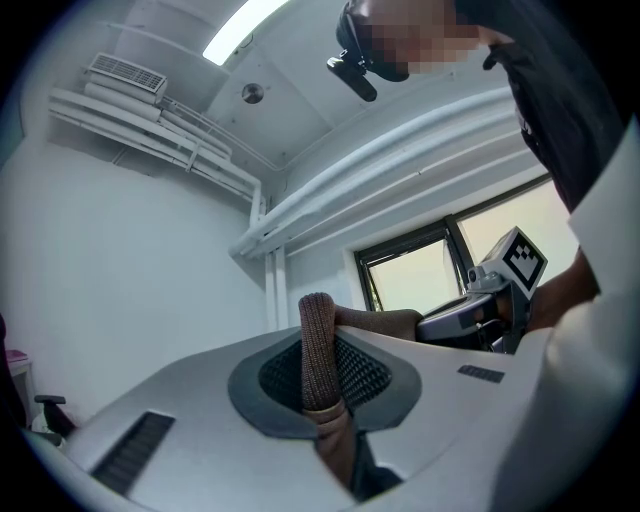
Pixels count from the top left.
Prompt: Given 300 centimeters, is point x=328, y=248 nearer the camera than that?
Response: yes

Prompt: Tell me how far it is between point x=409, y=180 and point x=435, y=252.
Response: 727 millimeters

